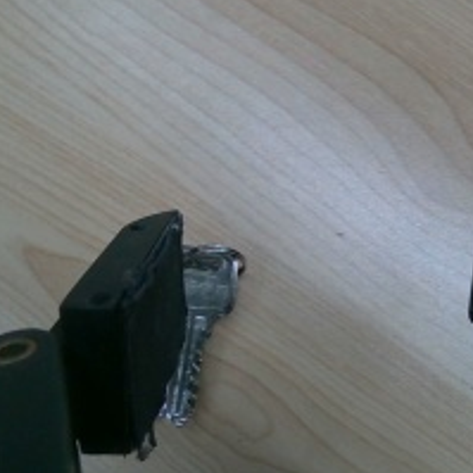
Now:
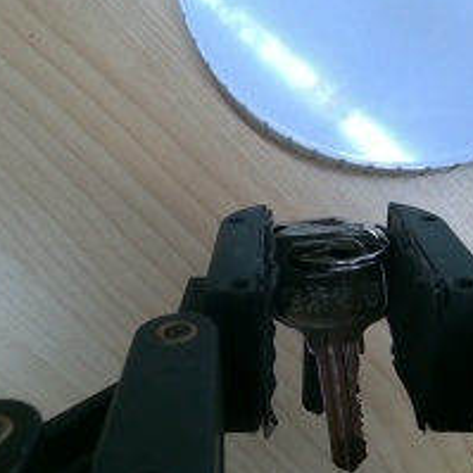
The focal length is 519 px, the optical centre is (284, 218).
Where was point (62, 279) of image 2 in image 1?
[31, 30]
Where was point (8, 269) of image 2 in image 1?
out of view
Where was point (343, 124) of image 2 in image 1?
out of view
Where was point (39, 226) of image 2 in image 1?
out of view
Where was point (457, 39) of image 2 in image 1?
out of view
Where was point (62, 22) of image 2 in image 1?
out of view
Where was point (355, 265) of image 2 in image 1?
moved
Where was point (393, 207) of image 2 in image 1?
on the gripper
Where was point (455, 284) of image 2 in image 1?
on the gripper
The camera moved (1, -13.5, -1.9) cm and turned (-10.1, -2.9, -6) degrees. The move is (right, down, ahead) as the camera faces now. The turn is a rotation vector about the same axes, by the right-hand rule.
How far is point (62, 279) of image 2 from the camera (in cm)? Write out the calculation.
Match in image 1: (31, 30)
Lens distortion: small
With the camera's turn undone = (31, 30) rotated by (10.1, 2.9, 6) degrees = (69, -103)
Shift in y = -103 - 279 = -382 px
Pixels from centre = -103 - 218 = -321 px
Depth = (focal length × move down - pixels from centre × move ahead) / shift = (519 × (-13.5) - (-321) × (-1.9)) / (-382) = (-7006.5 - 609.9) / (-382) = -7616.4 / (-382) = 19.9 cm
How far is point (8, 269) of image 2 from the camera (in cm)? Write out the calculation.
Match in image 1: out of view, so can't triangulate
Estimated depth ≈ 20.0 cm
